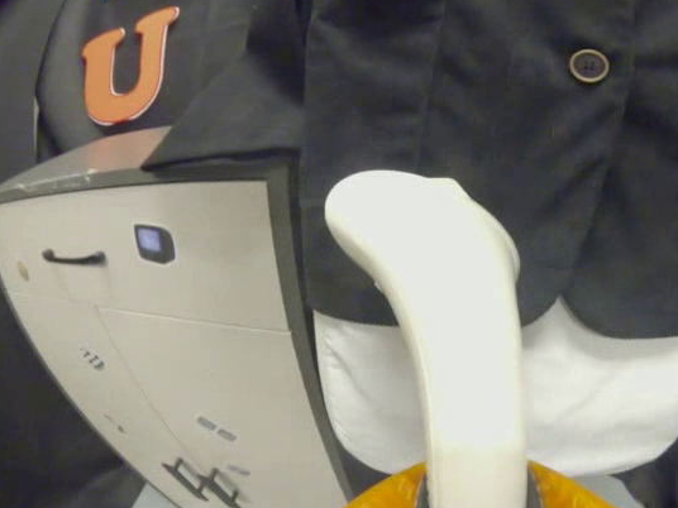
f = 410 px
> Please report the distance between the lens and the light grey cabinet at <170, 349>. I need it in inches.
About 15.9 inches.
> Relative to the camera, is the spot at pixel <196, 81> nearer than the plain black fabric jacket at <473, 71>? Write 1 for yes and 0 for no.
0
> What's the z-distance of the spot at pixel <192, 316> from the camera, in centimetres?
About 36.9 centimetres.
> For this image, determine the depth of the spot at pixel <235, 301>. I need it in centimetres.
About 34.9 centimetres.
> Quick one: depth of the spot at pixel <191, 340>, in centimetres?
About 38.9 centimetres.
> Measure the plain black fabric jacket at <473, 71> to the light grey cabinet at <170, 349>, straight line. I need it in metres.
About 0.399 metres.
